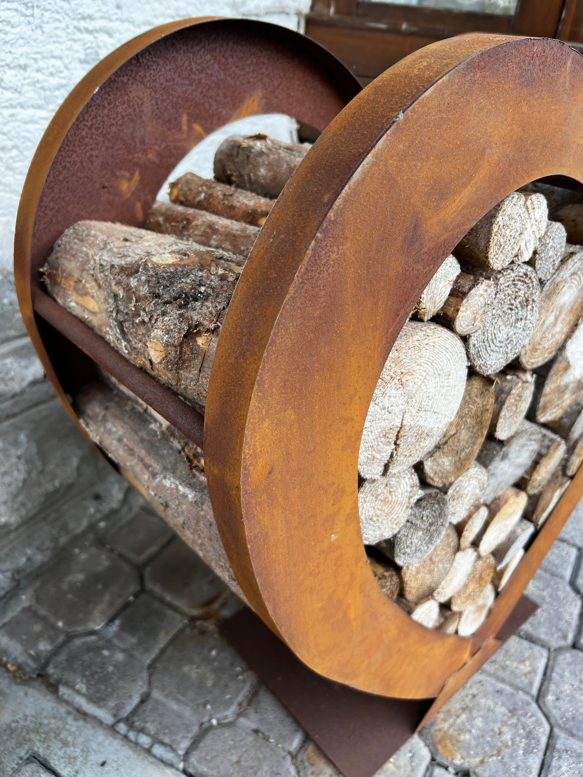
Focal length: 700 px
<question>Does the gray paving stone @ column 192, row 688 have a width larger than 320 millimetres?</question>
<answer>No</answer>
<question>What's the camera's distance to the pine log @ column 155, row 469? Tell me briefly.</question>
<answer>Estimated at 643 millimetres.</answer>
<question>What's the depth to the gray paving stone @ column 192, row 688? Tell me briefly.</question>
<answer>About 773 millimetres.</answer>
